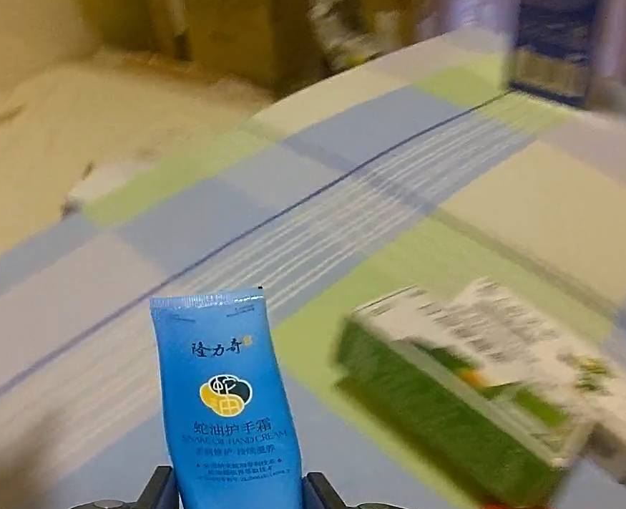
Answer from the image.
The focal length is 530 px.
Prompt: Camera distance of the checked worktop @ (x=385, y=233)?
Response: approx. 34.4 cm

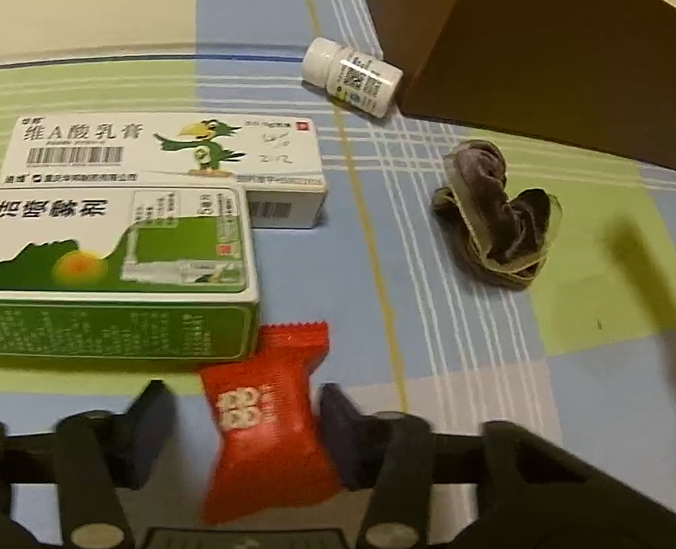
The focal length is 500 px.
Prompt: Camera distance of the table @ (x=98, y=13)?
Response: approx. 23.6 cm

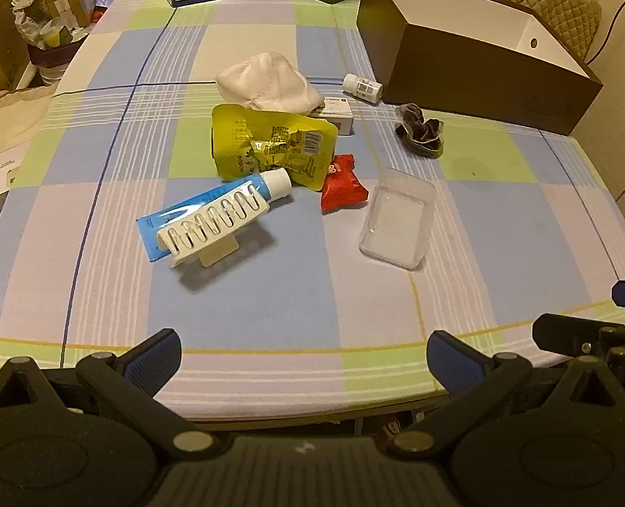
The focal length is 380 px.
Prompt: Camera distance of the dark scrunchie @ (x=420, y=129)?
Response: approx. 38.7 cm

